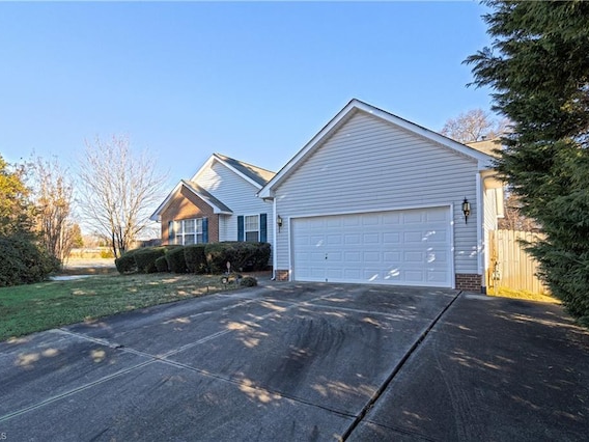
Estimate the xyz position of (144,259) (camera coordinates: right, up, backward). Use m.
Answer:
(-7.55, -1.96, -15.52)

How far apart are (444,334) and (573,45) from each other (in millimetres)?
4083

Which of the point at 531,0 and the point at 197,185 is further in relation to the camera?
the point at 197,185

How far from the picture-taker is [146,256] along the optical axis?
1553 cm

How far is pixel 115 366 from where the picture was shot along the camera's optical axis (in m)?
3.80

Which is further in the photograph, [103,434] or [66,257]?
[66,257]

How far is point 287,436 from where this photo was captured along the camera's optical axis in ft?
7.86

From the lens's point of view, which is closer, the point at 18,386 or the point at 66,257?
the point at 18,386

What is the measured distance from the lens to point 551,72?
4017mm

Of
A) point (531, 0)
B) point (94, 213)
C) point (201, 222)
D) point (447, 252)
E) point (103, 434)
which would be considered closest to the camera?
point (103, 434)

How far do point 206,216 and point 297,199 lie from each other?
719cm

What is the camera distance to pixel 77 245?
26661 millimetres

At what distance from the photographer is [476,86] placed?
5.88m

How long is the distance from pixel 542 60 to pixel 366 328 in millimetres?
4417

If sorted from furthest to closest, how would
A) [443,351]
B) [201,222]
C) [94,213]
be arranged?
1. [94,213]
2. [201,222]
3. [443,351]

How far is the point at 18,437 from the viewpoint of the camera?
8.13 ft

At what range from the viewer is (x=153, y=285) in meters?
9.97

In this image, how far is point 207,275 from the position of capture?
508 inches

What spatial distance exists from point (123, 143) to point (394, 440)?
74.5ft

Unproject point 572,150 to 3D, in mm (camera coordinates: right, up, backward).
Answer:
(3282, 826, -3640)

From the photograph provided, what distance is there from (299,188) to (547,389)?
909 cm

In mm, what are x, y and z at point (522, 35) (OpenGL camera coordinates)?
(3395, 2764, -4607)

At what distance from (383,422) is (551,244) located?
3.42 metres
